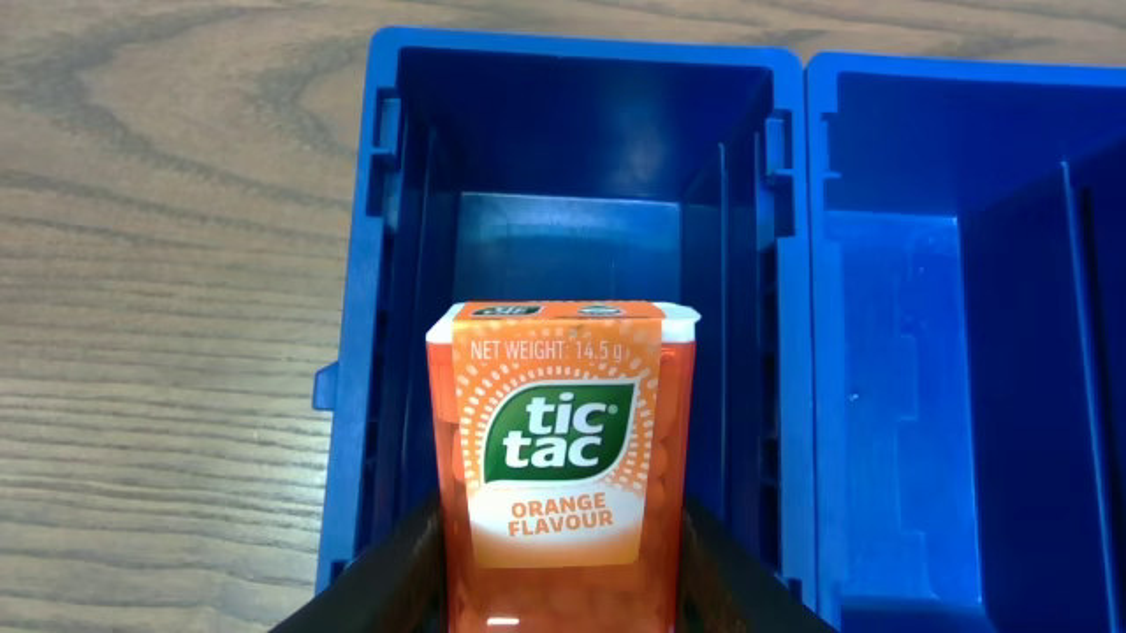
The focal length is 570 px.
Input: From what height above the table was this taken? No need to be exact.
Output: 203mm
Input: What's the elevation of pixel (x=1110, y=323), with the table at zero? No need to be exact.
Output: 53mm
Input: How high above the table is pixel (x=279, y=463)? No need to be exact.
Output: 0mm
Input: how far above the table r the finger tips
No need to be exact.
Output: 102mm
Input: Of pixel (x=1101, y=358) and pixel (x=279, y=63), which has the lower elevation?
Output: pixel (x=279, y=63)
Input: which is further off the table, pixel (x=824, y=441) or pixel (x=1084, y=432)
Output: pixel (x=824, y=441)
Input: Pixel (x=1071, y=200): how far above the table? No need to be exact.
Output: 47mm
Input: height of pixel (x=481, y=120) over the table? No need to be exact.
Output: 54mm
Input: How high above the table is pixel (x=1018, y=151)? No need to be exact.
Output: 52mm
